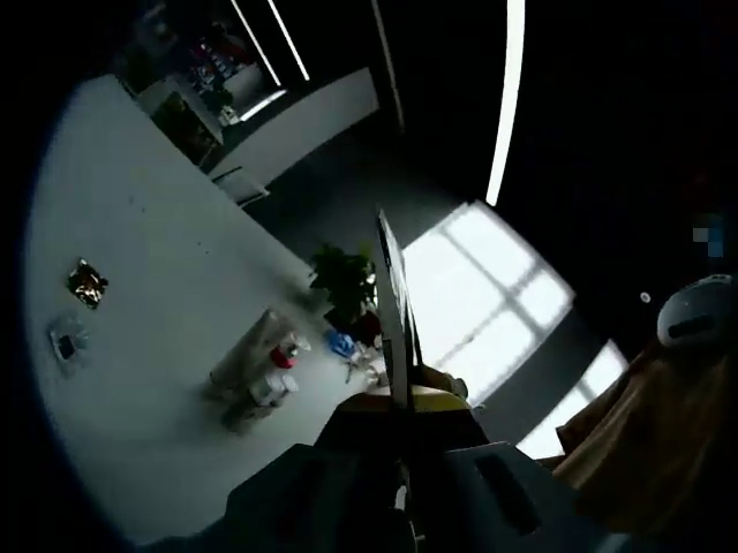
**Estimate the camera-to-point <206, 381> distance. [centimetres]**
25.9

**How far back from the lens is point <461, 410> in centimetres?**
8.2

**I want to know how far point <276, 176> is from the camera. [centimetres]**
249.8

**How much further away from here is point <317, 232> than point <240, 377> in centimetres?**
249.3

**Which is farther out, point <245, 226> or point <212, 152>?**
point <212, 152>

